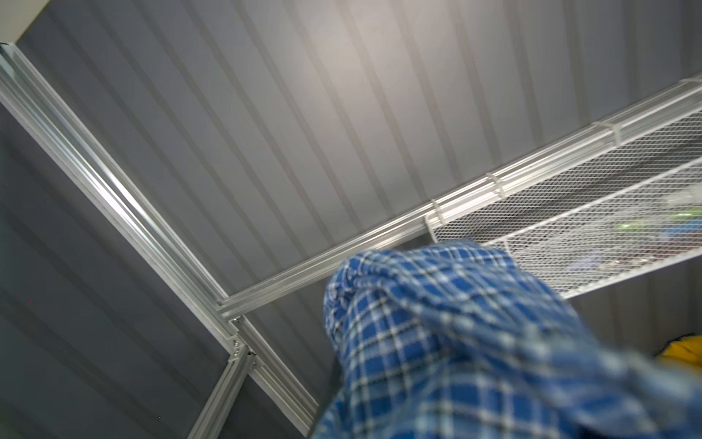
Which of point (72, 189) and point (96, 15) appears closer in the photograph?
point (96, 15)

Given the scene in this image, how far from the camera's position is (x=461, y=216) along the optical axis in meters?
0.36

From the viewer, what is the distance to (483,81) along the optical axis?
32.0 cm

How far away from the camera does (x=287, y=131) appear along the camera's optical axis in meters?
0.36

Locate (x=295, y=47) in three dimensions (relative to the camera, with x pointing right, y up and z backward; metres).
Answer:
(-0.072, 0.209, -0.320)

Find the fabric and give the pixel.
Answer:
(456, 341)

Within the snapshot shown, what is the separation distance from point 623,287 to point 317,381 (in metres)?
0.62

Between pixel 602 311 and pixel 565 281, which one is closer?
pixel 565 281

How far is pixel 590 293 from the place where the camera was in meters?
0.44

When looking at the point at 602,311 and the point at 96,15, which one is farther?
the point at 602,311

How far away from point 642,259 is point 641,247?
1.3 cm

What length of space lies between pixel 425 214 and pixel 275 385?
0.47 m

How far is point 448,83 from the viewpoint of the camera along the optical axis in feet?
1.06

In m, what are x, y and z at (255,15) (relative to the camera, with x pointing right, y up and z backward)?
(-0.121, 0.240, -0.310)

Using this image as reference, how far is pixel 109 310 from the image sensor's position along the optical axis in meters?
0.35

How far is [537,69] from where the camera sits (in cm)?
31.1

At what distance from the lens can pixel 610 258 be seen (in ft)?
0.93

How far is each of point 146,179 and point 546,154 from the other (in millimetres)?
611
